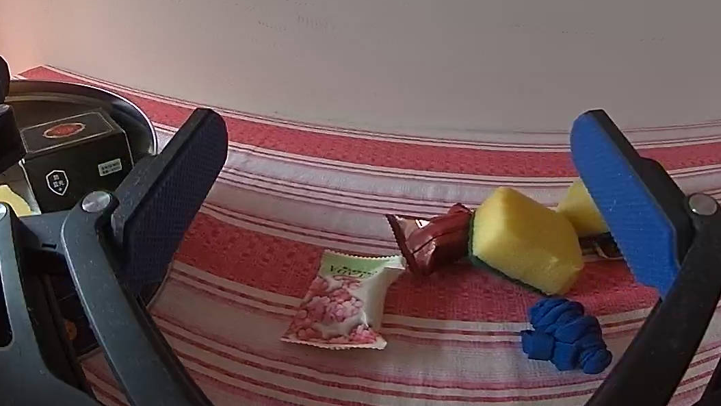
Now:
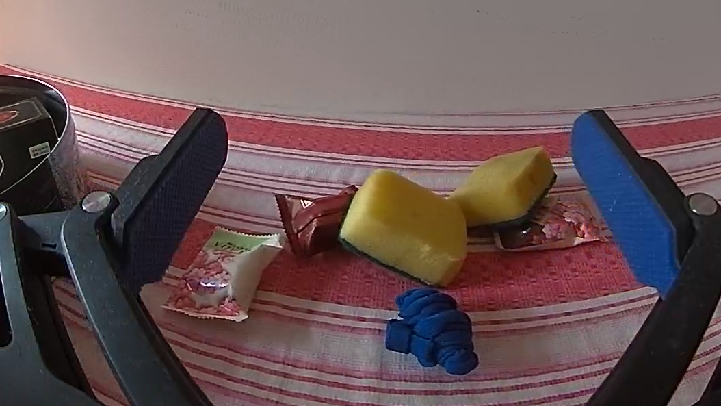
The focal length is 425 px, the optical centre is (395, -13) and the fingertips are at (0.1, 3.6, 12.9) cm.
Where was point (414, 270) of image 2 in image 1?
[538, 282]
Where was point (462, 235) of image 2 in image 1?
[576, 246]
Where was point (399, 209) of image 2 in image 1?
[526, 224]
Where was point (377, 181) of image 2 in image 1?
[502, 198]
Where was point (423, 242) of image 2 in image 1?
[551, 254]
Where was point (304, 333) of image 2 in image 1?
[436, 353]
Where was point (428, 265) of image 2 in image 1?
[552, 277]
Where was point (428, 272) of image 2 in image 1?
[550, 283]
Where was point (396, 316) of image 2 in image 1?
[526, 327]
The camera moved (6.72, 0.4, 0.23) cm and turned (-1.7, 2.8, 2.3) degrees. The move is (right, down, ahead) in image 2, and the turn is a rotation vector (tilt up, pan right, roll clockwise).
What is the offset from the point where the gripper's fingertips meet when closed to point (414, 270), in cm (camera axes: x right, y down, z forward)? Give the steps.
Same point in image 1: (538, 282)
Lens distortion: too large to triangulate
Depth by eye ≈ 18.9 cm
Right of the camera ≈ 1.0 cm
Down from the camera ≈ 15.0 cm
From the fingertips = (right, down, depth) − fingertips = (1.0, 15.0, 18.9) − (0.1, 3.6, 12.9) = (0.9, 11.4, 6.0) cm
Would closing now pinch that exact spot? no
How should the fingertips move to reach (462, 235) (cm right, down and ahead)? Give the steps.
Same point in image 1: (576, 246)
Lens distortion: too large to triangulate
Depth by eye ≈ 20.9 cm
Right of the camera ≈ 3.7 cm
Down from the camera ≈ 14.0 cm
From the fingertips = (right, down, depth) − fingertips = (3.7, 14.0, 20.9) − (0.1, 3.6, 12.9) = (3.6, 10.4, 8.0) cm
Would closing now pinch that exact spot? no
